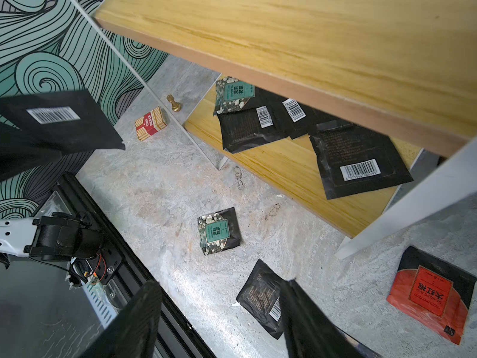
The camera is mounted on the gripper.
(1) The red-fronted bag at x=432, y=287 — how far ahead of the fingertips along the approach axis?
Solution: about 125 mm
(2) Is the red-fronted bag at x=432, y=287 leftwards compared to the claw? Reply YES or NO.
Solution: NO
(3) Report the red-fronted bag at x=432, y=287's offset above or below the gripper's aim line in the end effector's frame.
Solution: 167 mm down
